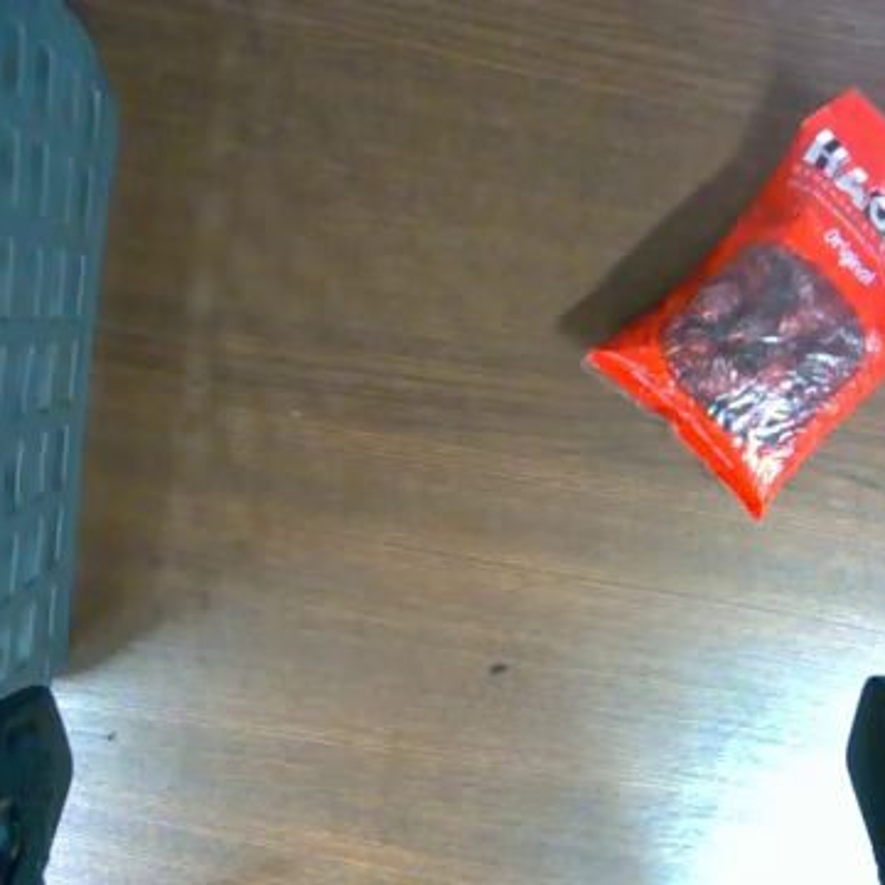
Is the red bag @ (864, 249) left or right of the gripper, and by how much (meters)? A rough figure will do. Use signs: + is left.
-0.18
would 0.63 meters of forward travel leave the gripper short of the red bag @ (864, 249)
no
